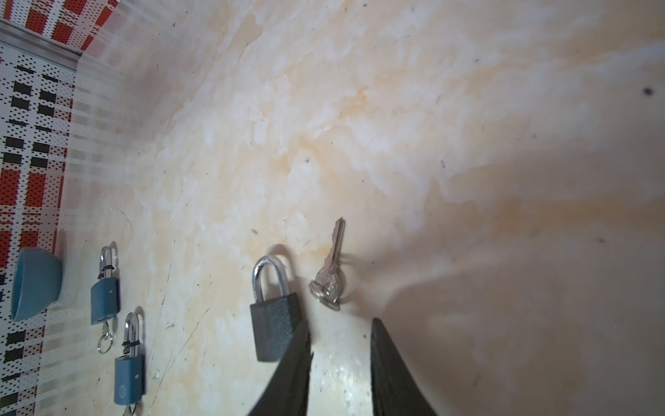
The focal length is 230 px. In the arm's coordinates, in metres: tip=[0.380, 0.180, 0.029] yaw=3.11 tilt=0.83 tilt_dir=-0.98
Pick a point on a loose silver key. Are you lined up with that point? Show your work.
Loose silver key: pixel (329, 277)
Going straight down, the gripper lands at: (354, 324)
Gap right in the image ≈ -0.013 m
Gap up in the image ≈ 0.020 m
Image right, in the arm's axes = (cos(yaw), sin(yaw)) = (cos(3.11), sin(3.11)) = (-1.000, 0.032)
Image up, in the arm's axes = (-sin(yaw), cos(yaw)) = (-0.032, -1.000)
Move = gap right × image right + gap up × image up = -0.013 × (-1.000, 0.032) + 0.020 × (-0.032, -1.000) = (0.012, -0.020) m
Target = tip + move = (0.380, 0.180) + (0.012, -0.020) = (0.392, 0.160) m
Length of the move = √(0.012² + (-0.020)²) = 0.023 m
Lined up (within 0.02 m)? 0.023 ≥ 0.02, so no
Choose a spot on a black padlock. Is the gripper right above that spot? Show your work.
Black padlock: pixel (275, 324)
Going straight down, the gripper lands at: (354, 324)
Gap right in the image ≈ -0.039 m
Gap up in the image ≈ -0.002 m
Image right, in the arm's axes = (cos(yaw), sin(yaw)) = (cos(3.11), sin(3.11)) = (-1.000, 0.032)
Image up, in the arm's axes = (-sin(yaw), cos(yaw)) = (-0.032, -1.000)
Move = gap right × image right + gap up × image up = -0.039 × (-1.000, 0.032) + (-0.002) × (-0.032, -1.000) = (0.039, 0.001) m
Target = tip + move = (0.380, 0.180) + (0.039, 0.001) = (0.419, 0.181) m
Length of the move = √(0.039² + 0.001²) = 0.039 m
Lined up (within 0.02 m)? 0.039 ≥ 0.02, so no
